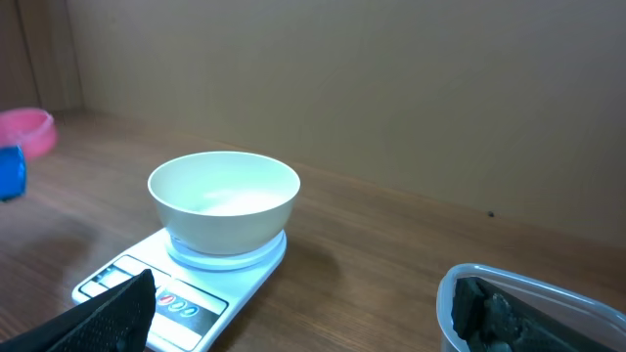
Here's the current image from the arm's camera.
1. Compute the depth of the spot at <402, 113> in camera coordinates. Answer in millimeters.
579 mm.
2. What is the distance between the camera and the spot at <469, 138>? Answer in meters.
0.547 m.
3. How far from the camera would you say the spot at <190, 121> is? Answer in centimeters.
79.3 cm.
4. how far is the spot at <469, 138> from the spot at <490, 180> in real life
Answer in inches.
3.3 in.
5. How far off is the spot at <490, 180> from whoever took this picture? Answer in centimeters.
55.6 cm.
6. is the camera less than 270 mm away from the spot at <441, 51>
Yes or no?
No.
